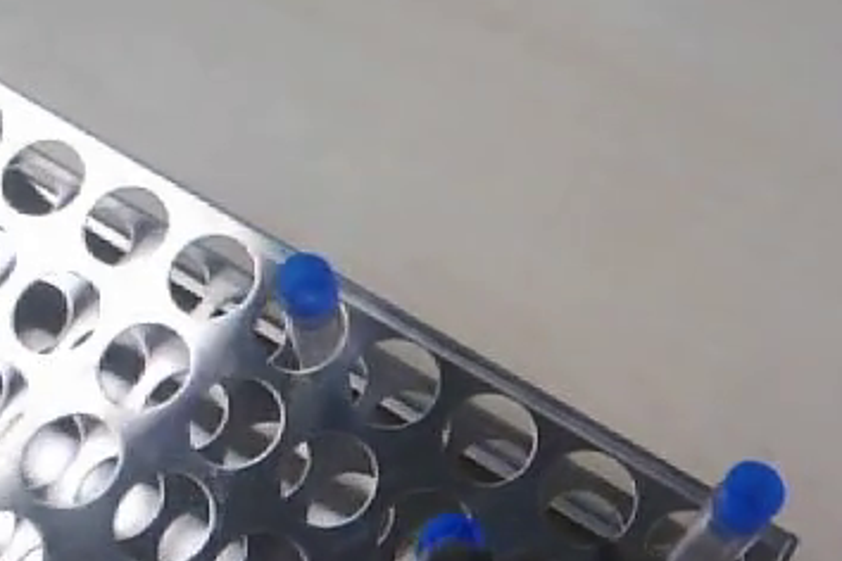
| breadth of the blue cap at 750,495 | 1.2 centimeters |
